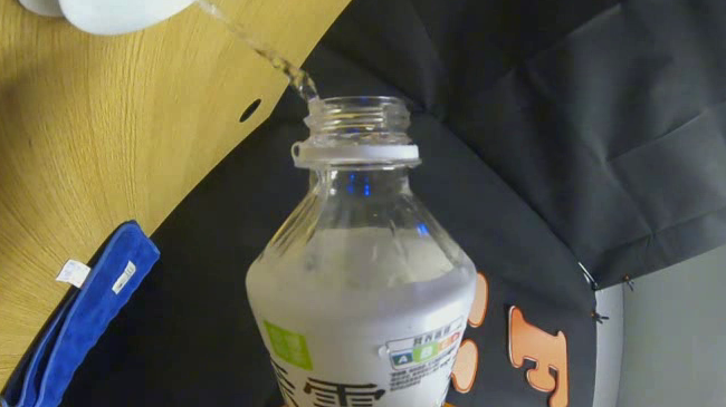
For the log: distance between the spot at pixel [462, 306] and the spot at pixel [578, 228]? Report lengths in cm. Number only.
128.0

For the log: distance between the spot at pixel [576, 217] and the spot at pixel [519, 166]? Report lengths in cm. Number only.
32.9

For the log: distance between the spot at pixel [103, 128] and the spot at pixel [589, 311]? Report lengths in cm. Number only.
162.1

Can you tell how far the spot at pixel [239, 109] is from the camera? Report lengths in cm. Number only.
55.8

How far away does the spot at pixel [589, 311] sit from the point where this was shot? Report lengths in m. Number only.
1.217

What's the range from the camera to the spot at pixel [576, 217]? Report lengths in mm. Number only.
1079

